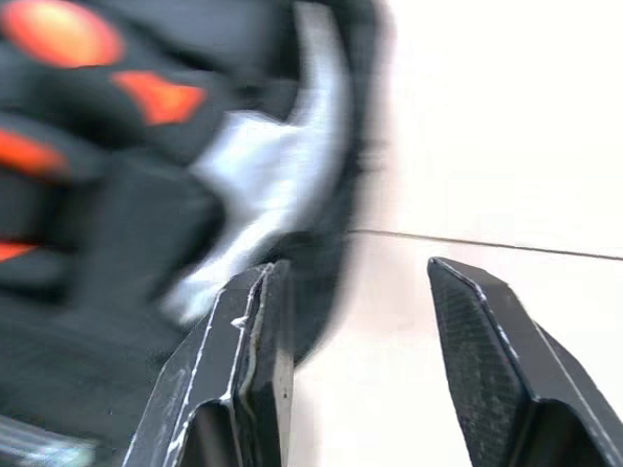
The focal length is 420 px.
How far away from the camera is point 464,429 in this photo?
7.8 cm

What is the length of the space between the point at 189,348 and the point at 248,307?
0.011m

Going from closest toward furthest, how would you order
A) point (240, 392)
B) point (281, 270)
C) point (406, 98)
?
1. point (240, 392)
2. point (281, 270)
3. point (406, 98)

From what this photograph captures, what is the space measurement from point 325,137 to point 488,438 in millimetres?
101

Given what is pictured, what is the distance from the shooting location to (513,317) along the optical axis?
6.8 centimetres

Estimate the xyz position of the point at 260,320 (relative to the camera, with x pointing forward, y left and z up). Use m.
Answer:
(0.070, 0.009, -0.015)

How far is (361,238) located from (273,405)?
0.291 ft

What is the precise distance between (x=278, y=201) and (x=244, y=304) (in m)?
0.068

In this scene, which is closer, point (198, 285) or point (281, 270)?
point (281, 270)

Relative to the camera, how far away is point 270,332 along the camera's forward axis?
0.070 meters

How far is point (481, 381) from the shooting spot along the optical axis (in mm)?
69

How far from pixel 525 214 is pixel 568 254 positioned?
0.019 metres

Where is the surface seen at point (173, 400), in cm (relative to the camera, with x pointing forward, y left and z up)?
(5.9, 2.0, -2.4)

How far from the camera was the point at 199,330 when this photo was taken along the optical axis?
6.8 centimetres

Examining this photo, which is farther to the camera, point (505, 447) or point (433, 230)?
point (433, 230)

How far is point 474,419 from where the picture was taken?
7.3 cm

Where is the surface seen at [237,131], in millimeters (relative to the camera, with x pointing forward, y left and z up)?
(138, 25, 34)

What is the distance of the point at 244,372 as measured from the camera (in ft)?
0.200

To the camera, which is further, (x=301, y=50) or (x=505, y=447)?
(x=301, y=50)

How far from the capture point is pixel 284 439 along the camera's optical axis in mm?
66

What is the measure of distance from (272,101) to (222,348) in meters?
0.102

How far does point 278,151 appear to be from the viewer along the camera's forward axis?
0.138m

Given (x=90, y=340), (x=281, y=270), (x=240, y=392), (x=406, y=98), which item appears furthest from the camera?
(x=406, y=98)
